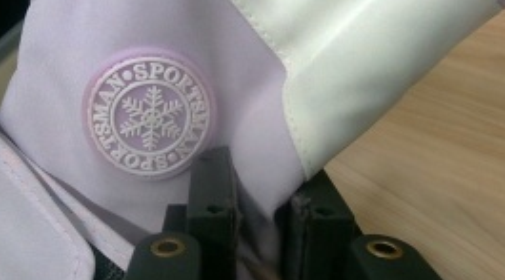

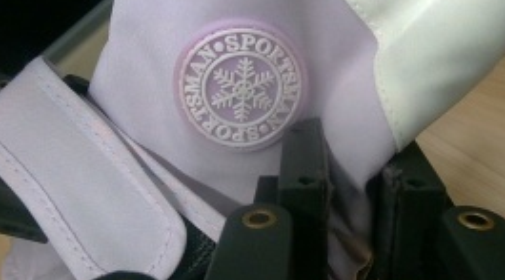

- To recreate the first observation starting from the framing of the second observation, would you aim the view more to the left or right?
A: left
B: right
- B
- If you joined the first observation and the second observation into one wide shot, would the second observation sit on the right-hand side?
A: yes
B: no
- B
